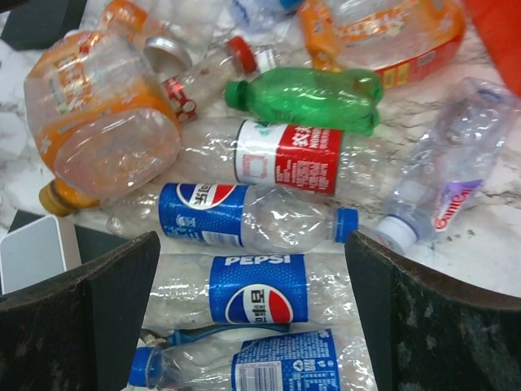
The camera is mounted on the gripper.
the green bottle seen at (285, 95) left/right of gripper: Right.
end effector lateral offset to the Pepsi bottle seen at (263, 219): 0.006 m to the right.
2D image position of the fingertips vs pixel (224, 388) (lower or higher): Higher.
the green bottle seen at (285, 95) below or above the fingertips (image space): Above.
